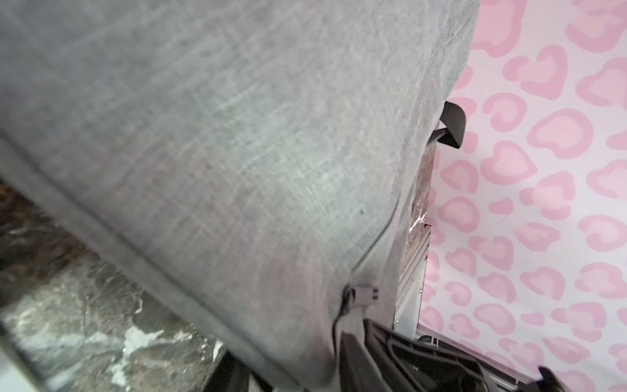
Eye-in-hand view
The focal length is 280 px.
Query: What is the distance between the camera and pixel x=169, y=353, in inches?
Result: It's about 5.2 in away.
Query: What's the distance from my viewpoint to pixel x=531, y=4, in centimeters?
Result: The camera is 41.5 cm from pixel x=531, y=4.
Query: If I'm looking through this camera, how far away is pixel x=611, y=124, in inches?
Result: Around 16.5 in.
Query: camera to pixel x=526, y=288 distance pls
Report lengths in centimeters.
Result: It's 56.9 cm away.
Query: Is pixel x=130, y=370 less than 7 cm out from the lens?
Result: No.
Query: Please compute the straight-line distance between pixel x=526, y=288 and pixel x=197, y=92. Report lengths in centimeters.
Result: That's roughly 68.7 cm.
